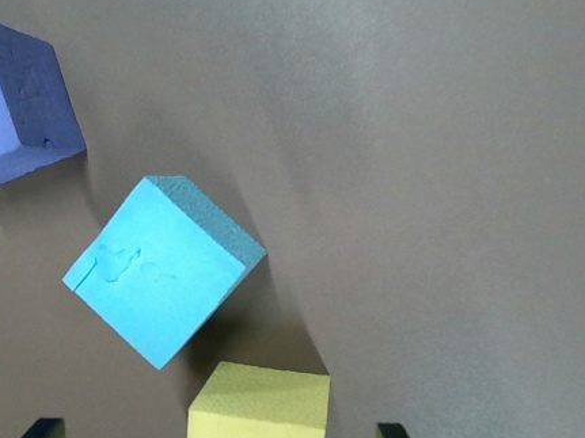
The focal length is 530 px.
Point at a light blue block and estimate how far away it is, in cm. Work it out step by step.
Location: (170, 258)
Edge pixels: (112, 218), (213, 311)
Size in pixels = sqrt((213 - 112)^2 + (311 - 218)^2) = 137 px
Real size ≈ 5.8 cm
Depth = focal length * real size / size in pixels = 530 * 5.8 / 137 = 22.4 cm
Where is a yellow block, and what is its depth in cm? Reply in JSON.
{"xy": [257, 418], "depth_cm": 22.7}
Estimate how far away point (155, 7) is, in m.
0.265
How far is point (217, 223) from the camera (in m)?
0.246
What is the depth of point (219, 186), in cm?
27.4
